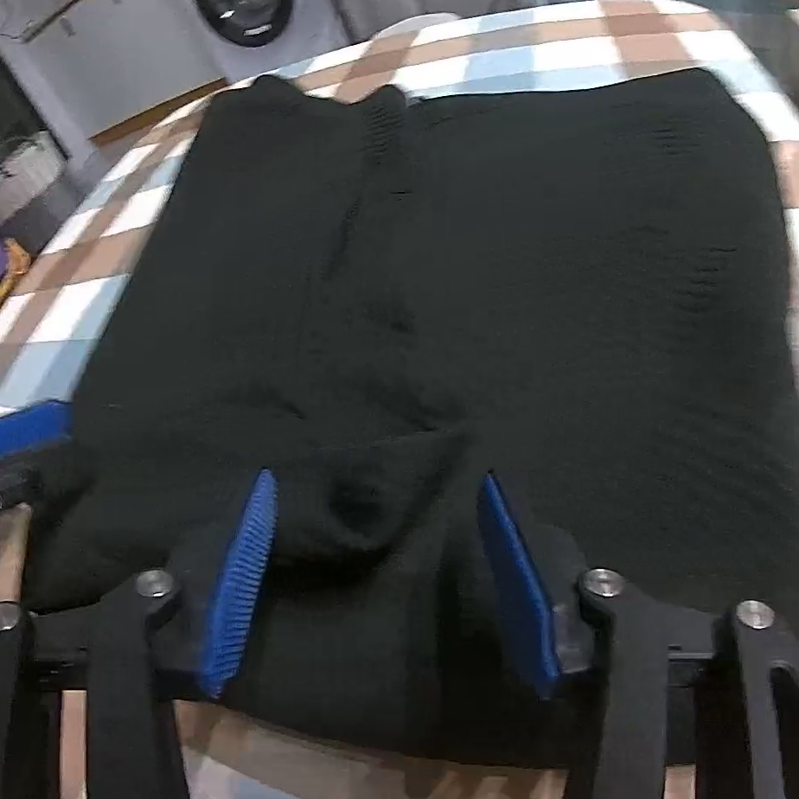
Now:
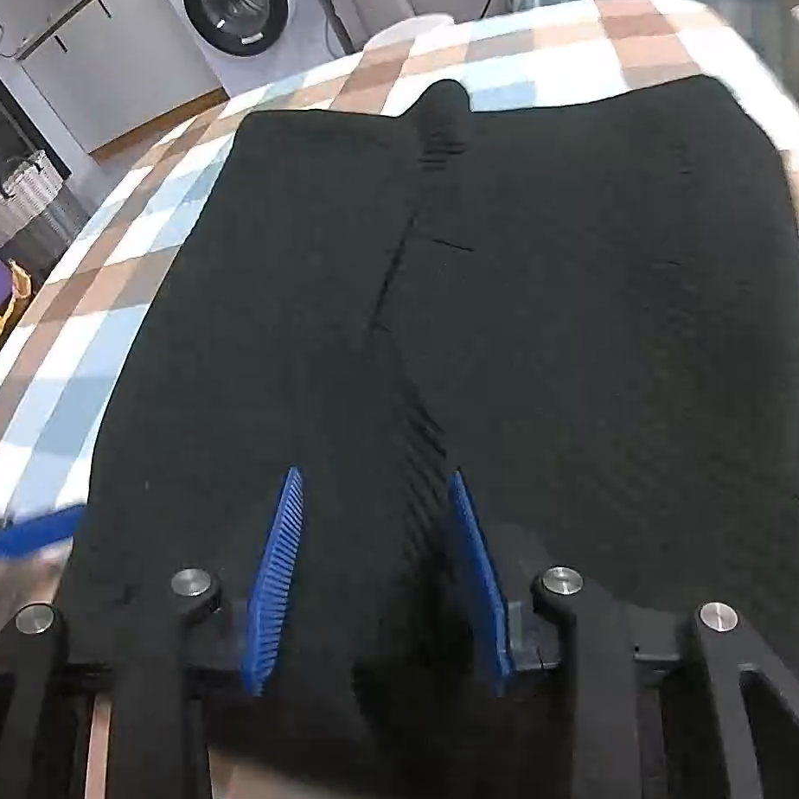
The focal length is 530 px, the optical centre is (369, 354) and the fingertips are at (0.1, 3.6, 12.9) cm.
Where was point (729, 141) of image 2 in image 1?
[719, 130]
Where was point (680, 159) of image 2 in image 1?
[670, 145]
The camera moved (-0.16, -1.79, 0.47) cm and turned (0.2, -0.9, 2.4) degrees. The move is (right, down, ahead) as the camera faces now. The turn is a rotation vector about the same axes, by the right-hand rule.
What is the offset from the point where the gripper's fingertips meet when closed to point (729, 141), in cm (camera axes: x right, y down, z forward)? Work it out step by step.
Match in image 1: (719, 130)
Lens distortion: too large to triangulate
Depth ≈ 20.9 cm
Right of the camera ≈ 18.4 cm
Down from the camera ≈ -10.9 cm
From the fingertips = (right, down, depth) - fingertips = (18.4, -10.9, 20.9) - (0.1, 3.6, 12.9) = (18.3, -14.5, 8.0) cm
Would closing now pinch that exact spot? no
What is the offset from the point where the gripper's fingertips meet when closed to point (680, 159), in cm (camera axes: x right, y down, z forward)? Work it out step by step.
Match in image 1: (670, 145)
Lens distortion: too large to triangulate
Depth ≈ 21.6 cm
Right of the camera ≈ 15.4 cm
Down from the camera ≈ -9.6 cm
From the fingertips = (right, down, depth) - fingertips = (15.4, -9.6, 21.6) - (0.1, 3.6, 12.9) = (15.3, -13.2, 8.7) cm
Would closing now pinch that exact spot? no
